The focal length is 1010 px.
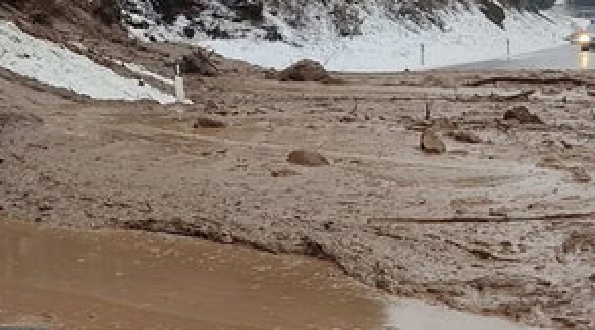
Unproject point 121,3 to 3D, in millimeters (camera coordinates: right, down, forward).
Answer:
(-5976, -5491, 33815)

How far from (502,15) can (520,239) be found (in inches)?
2552

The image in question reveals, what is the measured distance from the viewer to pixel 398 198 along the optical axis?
10279 millimetres

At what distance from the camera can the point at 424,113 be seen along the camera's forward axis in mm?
19275

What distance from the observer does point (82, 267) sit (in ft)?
24.3

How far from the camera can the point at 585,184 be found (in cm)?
1114

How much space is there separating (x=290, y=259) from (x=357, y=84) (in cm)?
1864

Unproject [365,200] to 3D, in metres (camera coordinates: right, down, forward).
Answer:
(0.68, 0.35, 10.09)

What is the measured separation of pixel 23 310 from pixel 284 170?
19.0 feet

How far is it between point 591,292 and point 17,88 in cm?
1390

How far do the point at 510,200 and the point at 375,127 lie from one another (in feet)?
21.7

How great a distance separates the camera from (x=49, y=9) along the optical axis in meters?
25.7

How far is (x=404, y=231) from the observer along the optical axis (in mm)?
8743

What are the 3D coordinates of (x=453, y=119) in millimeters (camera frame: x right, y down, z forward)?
(2768, -819, 18124)

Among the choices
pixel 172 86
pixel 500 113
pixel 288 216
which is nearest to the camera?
pixel 288 216

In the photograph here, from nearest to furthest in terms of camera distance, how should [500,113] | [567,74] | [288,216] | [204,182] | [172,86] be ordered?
1. [288,216]
2. [204,182]
3. [500,113]
4. [172,86]
5. [567,74]

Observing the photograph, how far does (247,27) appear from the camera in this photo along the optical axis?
38360mm

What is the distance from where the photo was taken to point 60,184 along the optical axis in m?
10.5

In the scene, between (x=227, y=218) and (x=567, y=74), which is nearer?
(x=227, y=218)

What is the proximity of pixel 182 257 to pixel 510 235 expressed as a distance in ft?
9.41

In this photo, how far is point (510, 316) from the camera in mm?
6471

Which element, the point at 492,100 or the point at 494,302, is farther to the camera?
the point at 492,100

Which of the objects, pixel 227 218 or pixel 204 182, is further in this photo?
pixel 204 182
